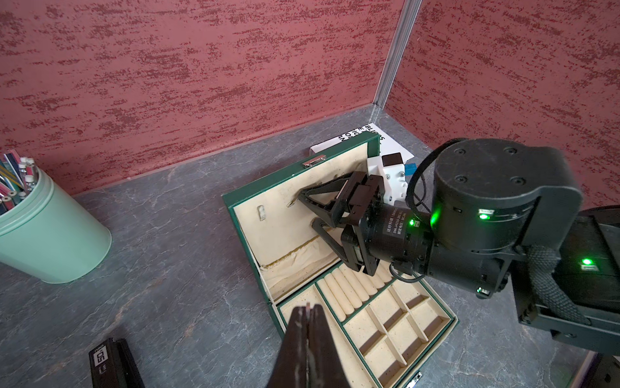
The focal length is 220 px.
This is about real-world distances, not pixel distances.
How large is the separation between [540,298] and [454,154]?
0.105 m

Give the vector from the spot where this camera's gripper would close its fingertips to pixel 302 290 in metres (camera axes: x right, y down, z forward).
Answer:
(-0.008, 0.087, 0.231)

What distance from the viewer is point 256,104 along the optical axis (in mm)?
578

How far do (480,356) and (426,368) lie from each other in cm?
9.7

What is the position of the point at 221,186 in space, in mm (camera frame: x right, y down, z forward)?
(-201, -14, 504)

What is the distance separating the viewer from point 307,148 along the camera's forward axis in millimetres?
609

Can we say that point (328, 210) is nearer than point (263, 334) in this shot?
Yes

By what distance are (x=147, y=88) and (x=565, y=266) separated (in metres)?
0.610

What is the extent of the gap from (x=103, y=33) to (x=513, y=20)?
789 mm

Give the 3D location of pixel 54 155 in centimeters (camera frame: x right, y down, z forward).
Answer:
(-48.4, -6.8, 41.4)

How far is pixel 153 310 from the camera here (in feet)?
1.133

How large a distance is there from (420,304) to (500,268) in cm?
20.6

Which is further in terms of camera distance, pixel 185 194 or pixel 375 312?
pixel 185 194

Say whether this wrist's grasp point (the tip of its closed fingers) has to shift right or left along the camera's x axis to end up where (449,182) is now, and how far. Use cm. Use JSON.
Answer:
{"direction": "right", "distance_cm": 8.7}

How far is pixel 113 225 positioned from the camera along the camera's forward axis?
0.423m

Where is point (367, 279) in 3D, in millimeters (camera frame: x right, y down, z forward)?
(97, 131, 350)

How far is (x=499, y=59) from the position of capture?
1.674 ft

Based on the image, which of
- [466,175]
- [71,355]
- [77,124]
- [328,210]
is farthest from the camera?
[77,124]

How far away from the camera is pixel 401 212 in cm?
22.0

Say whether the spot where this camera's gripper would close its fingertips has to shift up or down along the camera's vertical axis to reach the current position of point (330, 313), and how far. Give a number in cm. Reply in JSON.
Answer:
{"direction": "down", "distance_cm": 11.3}

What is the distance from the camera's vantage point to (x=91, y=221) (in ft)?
1.206

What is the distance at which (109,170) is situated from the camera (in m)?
0.488

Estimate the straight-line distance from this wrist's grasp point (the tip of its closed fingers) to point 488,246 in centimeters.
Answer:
12.9

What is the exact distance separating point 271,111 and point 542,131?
25.64 inches

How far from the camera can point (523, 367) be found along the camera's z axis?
345 mm

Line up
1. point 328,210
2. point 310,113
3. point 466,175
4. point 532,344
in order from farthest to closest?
point 310,113 → point 532,344 → point 328,210 → point 466,175
